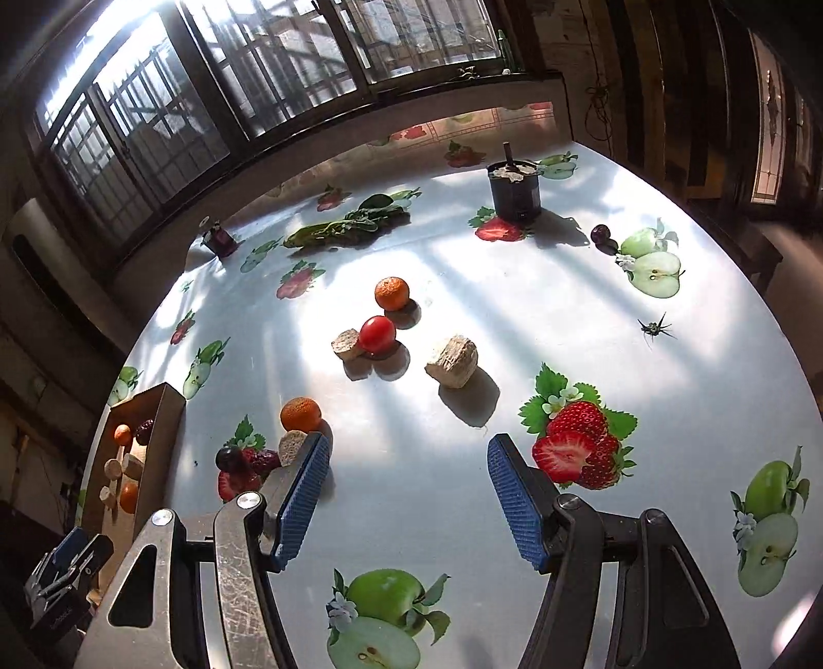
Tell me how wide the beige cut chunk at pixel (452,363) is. roughly 29 millimeters
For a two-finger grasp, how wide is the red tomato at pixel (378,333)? I'd estimate 28 millimeters.
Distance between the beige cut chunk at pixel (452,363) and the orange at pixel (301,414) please Just about 117 millimeters.
